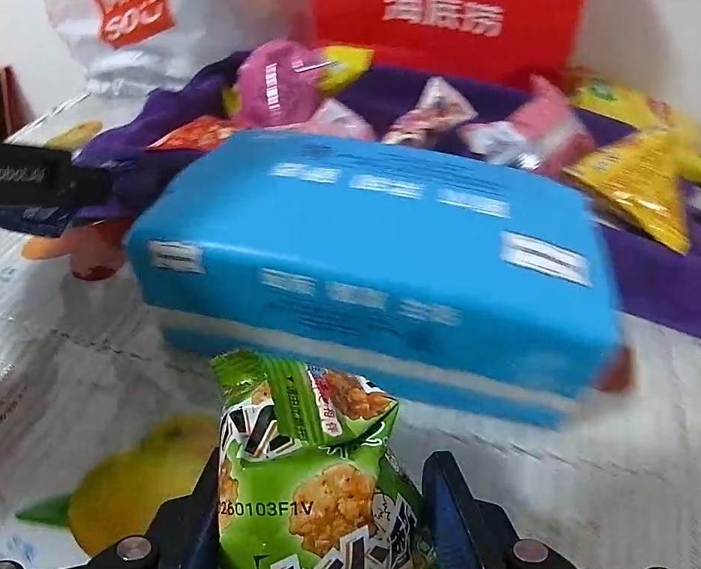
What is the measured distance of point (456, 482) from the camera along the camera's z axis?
0.091m

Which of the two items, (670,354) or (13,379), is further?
(670,354)

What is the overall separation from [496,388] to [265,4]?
39.3 cm

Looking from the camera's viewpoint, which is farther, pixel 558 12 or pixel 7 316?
pixel 558 12

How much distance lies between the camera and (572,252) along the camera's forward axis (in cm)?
13.3

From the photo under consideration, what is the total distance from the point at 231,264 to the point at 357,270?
3.7 centimetres

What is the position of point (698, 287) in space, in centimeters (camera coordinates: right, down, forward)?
(17.0, -0.5, 18.1)

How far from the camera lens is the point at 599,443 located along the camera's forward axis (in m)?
0.146

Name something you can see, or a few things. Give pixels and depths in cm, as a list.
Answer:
- green snack bag (324, 525): 7.9 cm

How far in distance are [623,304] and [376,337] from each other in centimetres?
14.0

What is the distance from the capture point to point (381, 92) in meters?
0.365

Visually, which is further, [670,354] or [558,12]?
[558,12]

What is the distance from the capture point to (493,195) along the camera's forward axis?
0.492ft

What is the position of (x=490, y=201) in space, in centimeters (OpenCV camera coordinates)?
(4.6, -2.8, 14.7)

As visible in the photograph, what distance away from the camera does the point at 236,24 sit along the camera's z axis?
0.363m

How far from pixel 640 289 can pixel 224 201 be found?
186 millimetres

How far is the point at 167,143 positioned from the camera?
22.7cm

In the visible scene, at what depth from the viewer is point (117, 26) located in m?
0.358
